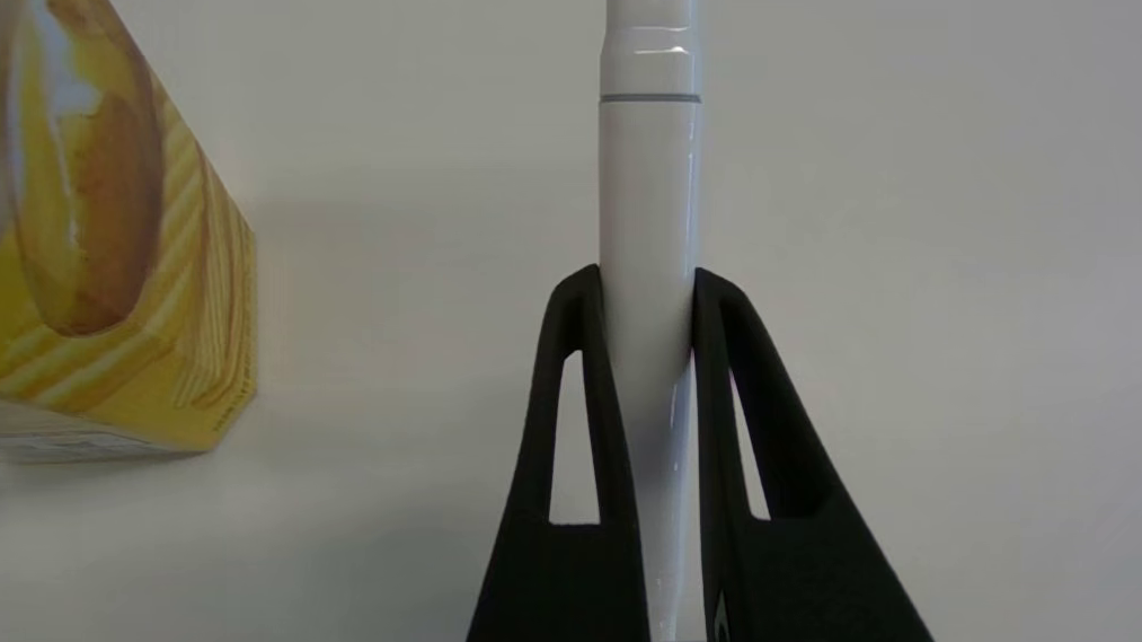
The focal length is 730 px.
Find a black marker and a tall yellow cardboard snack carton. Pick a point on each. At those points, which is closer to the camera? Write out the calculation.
Black marker: at (651, 192), depth ≈ 11.0 cm
Tall yellow cardboard snack carton: at (58, 192), depth ≈ 8.1 cm
Comparison: 8.1 < 11.0
Answer: tall yellow cardboard snack carton
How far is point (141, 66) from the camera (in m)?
0.110
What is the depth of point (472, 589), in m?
0.173
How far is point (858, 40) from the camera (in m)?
0.245
